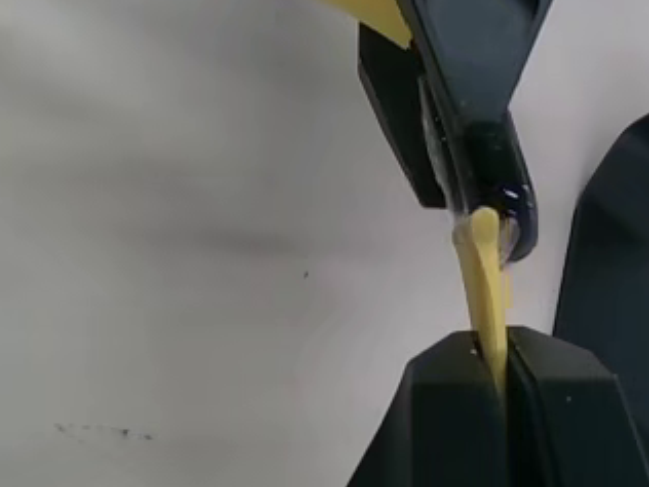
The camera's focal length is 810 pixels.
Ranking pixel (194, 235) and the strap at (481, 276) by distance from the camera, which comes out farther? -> pixel (194, 235)
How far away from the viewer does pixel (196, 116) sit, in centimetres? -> 18.7
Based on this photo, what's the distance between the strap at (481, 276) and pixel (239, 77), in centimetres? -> 12.2
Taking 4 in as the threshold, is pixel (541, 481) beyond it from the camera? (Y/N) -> N
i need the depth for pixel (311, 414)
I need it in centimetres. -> 17.6
